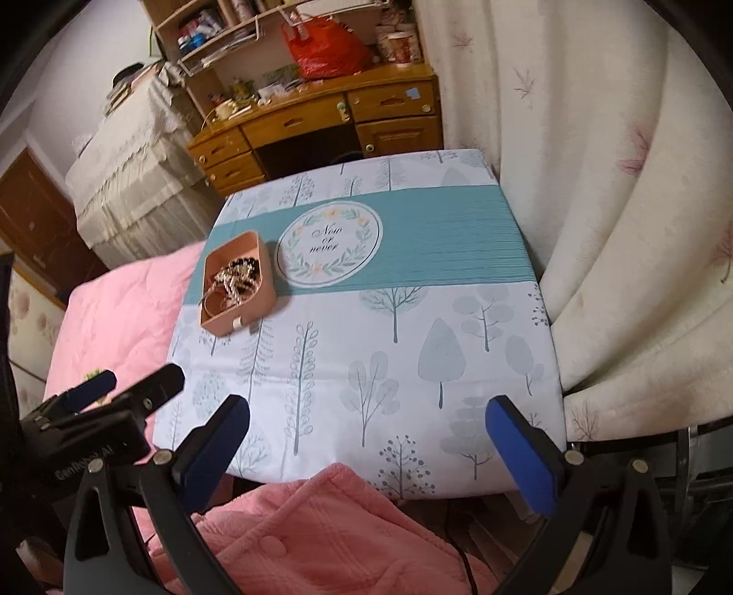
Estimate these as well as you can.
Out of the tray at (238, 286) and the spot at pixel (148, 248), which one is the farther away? The spot at pixel (148, 248)
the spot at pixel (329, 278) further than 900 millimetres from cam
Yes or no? No
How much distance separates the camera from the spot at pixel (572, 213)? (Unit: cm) 23.9 centimetres
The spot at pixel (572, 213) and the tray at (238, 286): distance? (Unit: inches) 20.3 inches
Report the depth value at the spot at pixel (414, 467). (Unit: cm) 28.9 centimetres
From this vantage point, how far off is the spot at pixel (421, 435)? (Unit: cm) 30.4 centimetres
